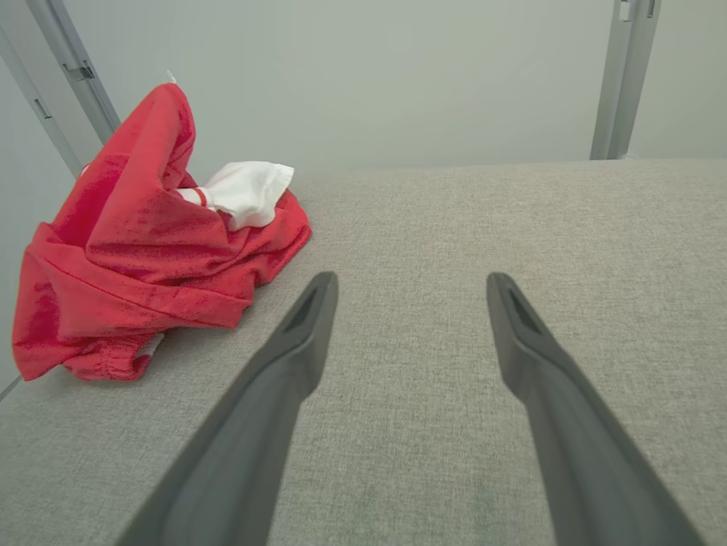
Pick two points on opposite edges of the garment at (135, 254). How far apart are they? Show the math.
True size: about 12.8 cm
Opposite edges: (67, 198), (223, 327)
Apparent size = sqrt((223 - 67)^2 + (327 - 198)^2) = 202 px
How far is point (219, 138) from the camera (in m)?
0.707
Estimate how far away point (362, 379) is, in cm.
19.9
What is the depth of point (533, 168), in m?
0.381
